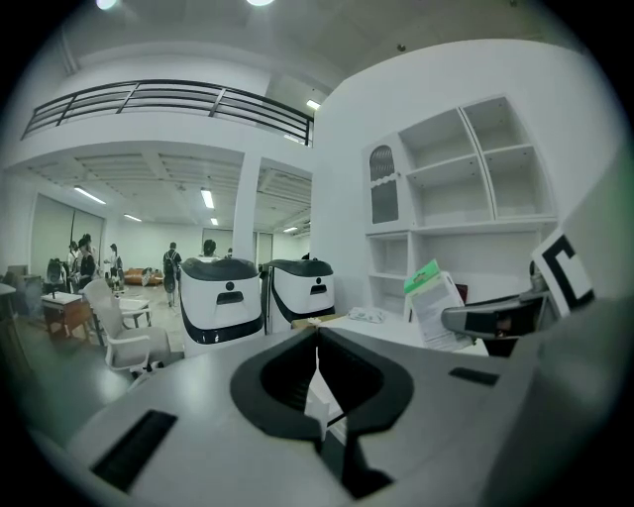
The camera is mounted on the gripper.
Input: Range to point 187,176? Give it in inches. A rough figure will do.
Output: about 92 in
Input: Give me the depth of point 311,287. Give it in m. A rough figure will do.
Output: about 1.19 m
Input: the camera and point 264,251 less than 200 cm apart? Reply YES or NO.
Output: NO
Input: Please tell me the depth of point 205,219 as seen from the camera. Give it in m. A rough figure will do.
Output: about 4.27 m
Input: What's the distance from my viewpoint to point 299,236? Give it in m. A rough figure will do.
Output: about 5.00 m
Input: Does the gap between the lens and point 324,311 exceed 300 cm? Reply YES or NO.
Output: NO
